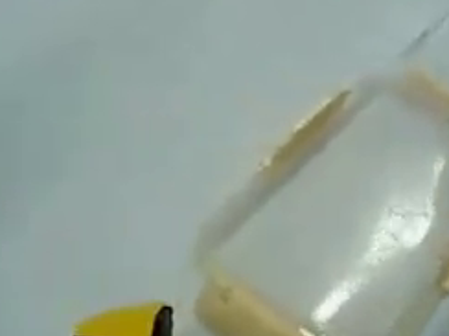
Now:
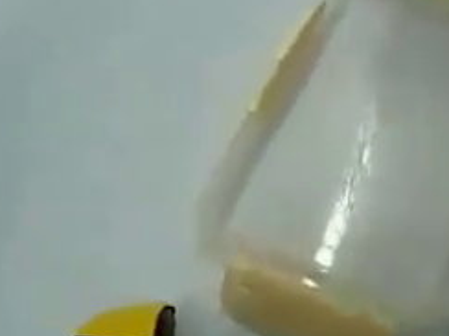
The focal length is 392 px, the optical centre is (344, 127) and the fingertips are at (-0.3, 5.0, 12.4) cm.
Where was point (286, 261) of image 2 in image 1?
[258, 288]
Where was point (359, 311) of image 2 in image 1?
out of view
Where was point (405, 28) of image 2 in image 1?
[417, 132]
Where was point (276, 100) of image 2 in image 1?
[286, 163]
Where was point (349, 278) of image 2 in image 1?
[309, 315]
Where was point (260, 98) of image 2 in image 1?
[273, 157]
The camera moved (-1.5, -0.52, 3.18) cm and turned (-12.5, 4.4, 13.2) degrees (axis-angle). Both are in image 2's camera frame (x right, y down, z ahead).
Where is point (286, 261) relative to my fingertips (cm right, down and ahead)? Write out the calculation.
Match in image 1: (258, 288)
Lens distortion: too large to triangulate
Estimated depth ≈ 14.1 cm
Right of the camera ≈ -2.2 cm
Down from the camera ≈ 5.1 cm
Offset = (right, down, depth) − fingertips = (-2.2, 5.1, 14.1) − (-0.3, 5.0, 12.4) = (-1.9, 0.1, 1.7) cm
Between the fingers? no
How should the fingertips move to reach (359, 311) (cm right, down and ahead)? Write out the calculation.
Match in image 1: out of view, so can't triangulate
Estimated depth ≈ 13.1 cm
Right of the camera ≈ 0.5 cm
Down from the camera ≈ 6.7 cm
Offset = (right, down, depth) − fingertips = (0.5, 6.7, 13.1) − (-0.3, 5.0, 12.4) = (0.8, 1.7, 0.7) cm
Between the fingers? maybe
